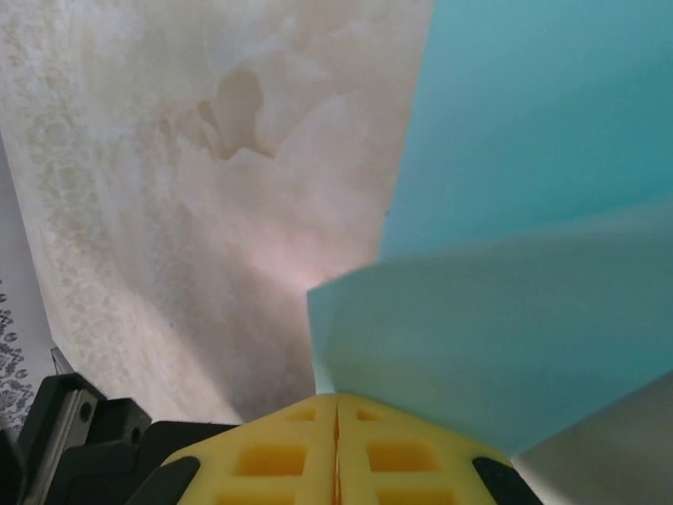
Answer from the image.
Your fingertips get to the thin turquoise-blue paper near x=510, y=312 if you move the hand 3.0 centimetres right, 3.1 centimetres up and 0.7 centimetres back.
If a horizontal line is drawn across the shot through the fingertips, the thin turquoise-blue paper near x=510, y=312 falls above it.
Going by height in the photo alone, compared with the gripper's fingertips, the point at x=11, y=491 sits lower.
